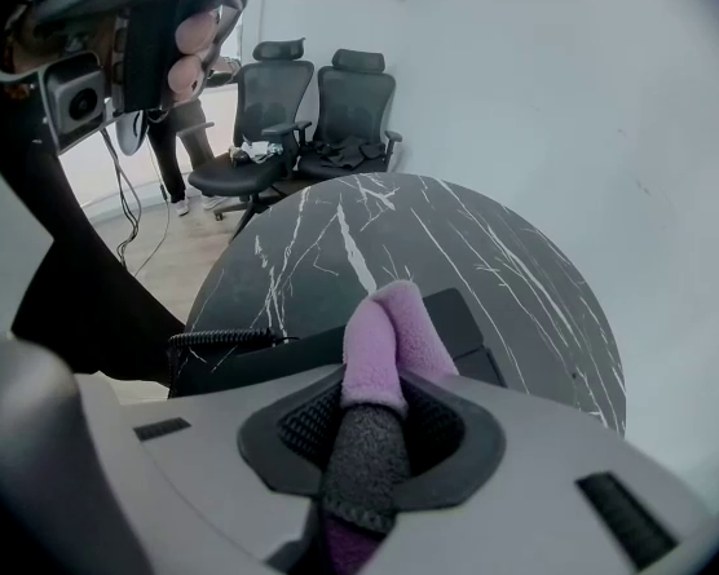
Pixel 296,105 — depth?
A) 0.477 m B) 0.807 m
B

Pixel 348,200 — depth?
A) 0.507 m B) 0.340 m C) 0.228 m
B

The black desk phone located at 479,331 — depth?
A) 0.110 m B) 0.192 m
A

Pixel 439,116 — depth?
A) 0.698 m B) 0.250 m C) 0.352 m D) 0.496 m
A

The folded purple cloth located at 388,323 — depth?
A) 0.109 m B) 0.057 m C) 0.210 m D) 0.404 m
A

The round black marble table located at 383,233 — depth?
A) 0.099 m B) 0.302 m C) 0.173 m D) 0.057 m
B

